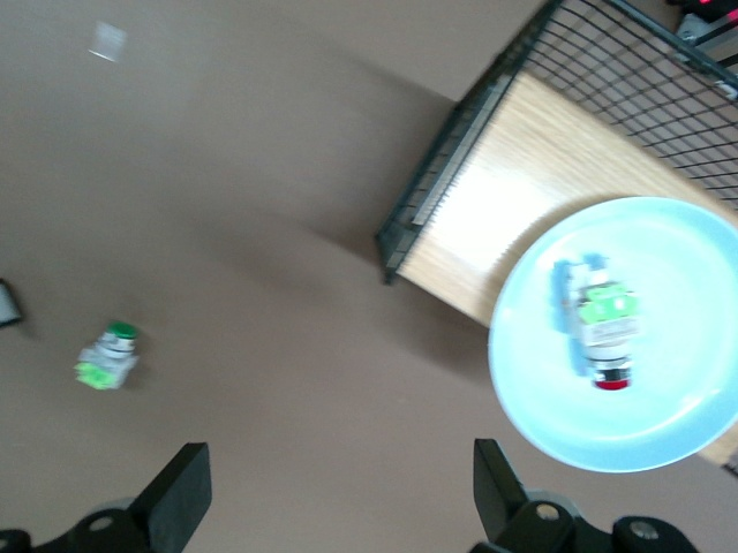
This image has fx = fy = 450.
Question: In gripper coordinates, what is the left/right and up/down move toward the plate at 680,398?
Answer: right by 226 millimetres and down by 32 millimetres

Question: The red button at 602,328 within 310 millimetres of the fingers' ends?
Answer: yes

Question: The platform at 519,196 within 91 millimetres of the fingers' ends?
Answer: no

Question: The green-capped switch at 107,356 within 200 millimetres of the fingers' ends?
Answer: no

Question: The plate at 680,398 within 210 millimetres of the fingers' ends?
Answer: no

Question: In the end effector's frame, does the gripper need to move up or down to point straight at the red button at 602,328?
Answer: up

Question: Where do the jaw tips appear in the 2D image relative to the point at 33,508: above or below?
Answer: above

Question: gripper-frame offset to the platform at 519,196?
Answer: right by 105 millimetres, up by 106 millimetres and forward by 134 millimetres

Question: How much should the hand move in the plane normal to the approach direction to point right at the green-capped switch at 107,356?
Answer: left by 256 millimetres and down by 38 millimetres

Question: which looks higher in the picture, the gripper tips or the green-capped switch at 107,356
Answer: the green-capped switch at 107,356

